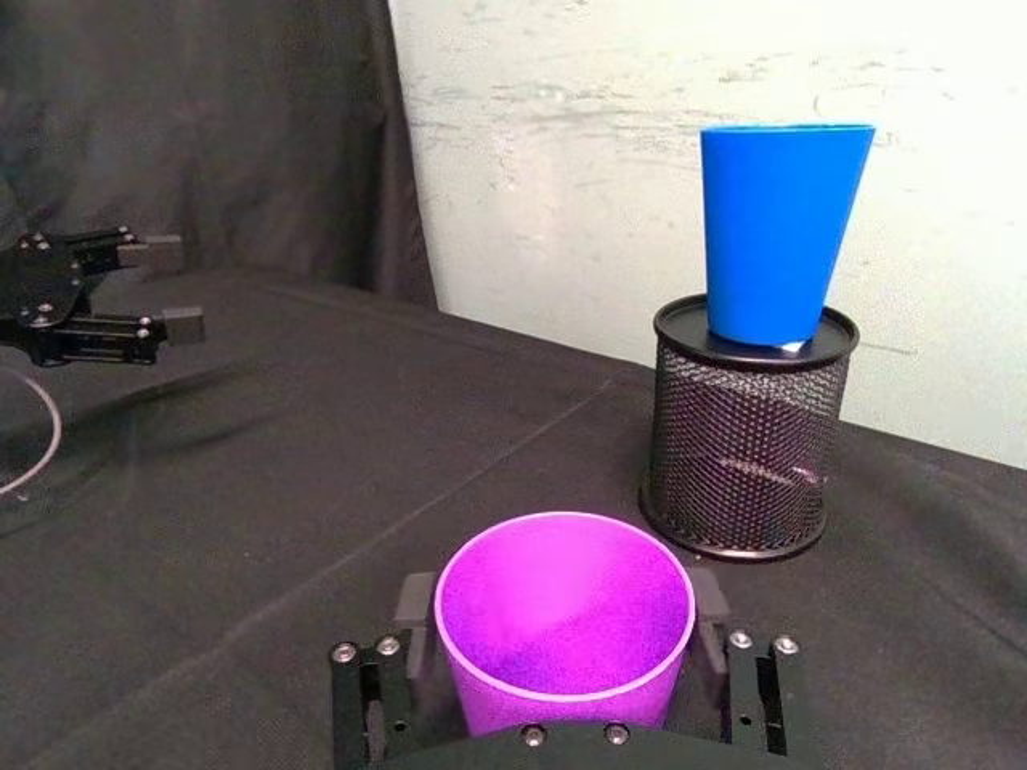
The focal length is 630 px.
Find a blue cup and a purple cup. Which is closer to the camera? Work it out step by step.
Blue cup: pixel (779, 183), depth ~ 22.3 cm
Purple cup: pixel (565, 610), depth ~ 17.1 cm
Compare the depths: 17.1 < 22.3
Closer to the camera: purple cup
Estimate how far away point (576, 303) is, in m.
0.858
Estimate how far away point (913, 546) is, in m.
0.279
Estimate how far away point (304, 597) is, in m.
0.269
